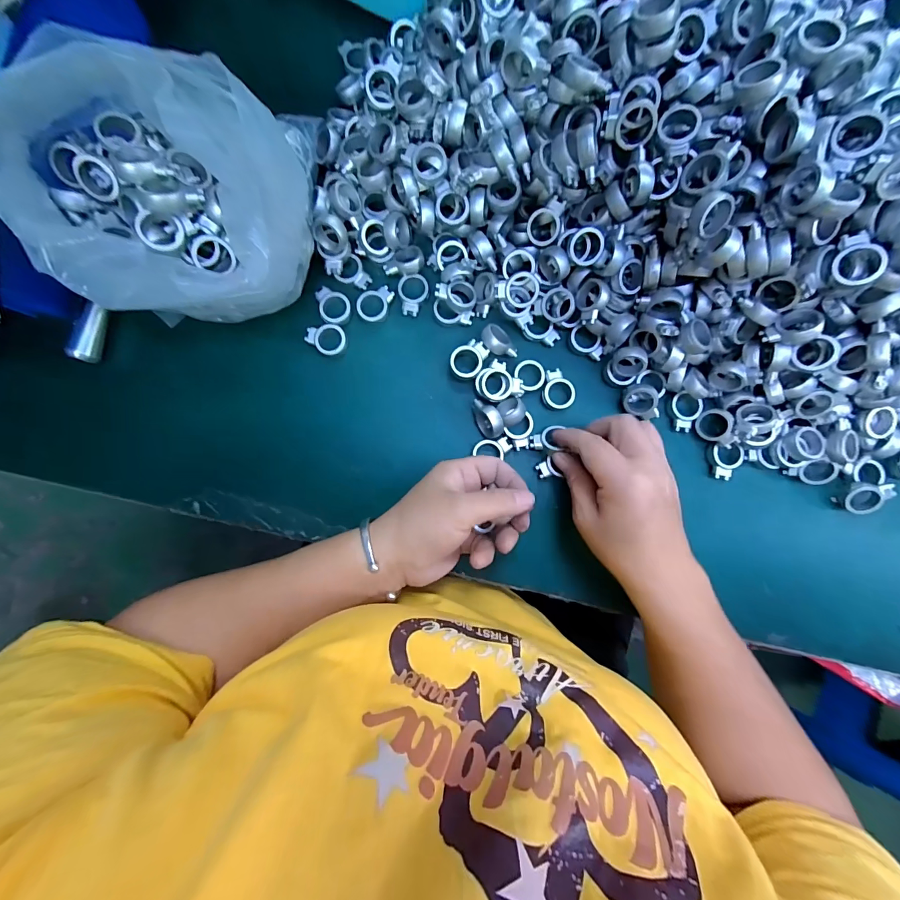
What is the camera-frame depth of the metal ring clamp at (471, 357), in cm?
31.9
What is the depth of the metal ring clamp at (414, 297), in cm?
32.5
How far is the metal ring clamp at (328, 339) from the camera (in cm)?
32.2
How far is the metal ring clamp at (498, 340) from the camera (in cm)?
32.0
